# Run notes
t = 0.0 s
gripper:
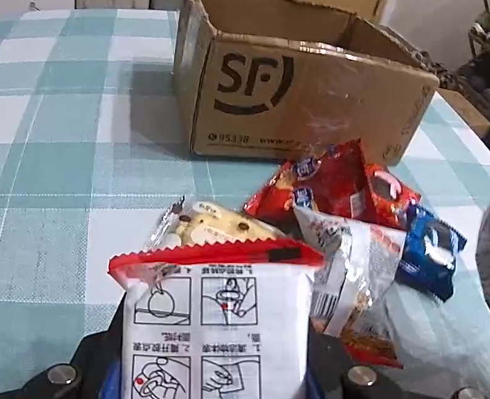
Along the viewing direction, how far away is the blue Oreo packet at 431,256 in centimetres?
25.0 centimetres
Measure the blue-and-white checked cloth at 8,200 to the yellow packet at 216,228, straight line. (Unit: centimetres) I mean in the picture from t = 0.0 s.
15.6 centimetres
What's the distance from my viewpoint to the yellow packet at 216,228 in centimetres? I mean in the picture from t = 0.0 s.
24.5 centimetres
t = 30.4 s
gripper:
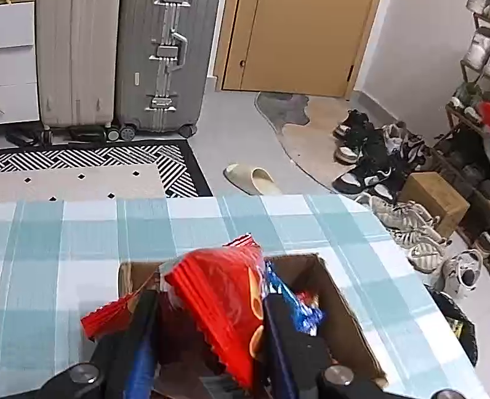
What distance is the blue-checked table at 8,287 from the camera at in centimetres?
40.0 centimetres
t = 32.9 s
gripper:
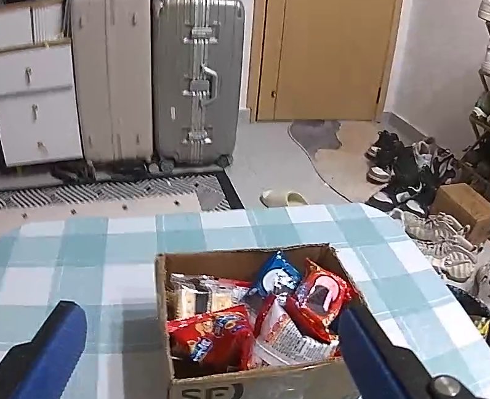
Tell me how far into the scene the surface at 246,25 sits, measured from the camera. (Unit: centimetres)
193.8 centimetres
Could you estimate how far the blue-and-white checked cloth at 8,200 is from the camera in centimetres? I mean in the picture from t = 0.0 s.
24.0 centimetres
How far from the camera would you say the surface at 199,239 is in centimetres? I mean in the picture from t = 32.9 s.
61.7 centimetres
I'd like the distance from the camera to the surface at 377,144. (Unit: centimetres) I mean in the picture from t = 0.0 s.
33.1 centimetres
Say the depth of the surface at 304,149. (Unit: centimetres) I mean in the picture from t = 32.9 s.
208.6 centimetres
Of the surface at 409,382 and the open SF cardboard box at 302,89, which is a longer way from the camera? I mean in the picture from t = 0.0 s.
the open SF cardboard box at 302,89
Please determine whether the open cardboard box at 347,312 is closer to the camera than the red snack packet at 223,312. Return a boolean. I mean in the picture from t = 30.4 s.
false
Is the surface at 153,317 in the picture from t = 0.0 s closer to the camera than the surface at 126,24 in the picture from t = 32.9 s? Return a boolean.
true
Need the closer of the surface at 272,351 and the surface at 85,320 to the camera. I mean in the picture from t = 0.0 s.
the surface at 272,351
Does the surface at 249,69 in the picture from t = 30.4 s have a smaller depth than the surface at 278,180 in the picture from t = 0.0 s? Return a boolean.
false
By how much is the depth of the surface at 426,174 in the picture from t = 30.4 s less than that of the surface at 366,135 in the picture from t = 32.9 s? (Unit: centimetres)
83.9 centimetres
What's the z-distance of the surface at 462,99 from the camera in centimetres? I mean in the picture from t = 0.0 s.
146.6 centimetres
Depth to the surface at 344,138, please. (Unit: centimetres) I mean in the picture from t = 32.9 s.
229.8 centimetres
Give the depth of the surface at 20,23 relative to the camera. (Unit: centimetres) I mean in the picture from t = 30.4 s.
108.2 centimetres
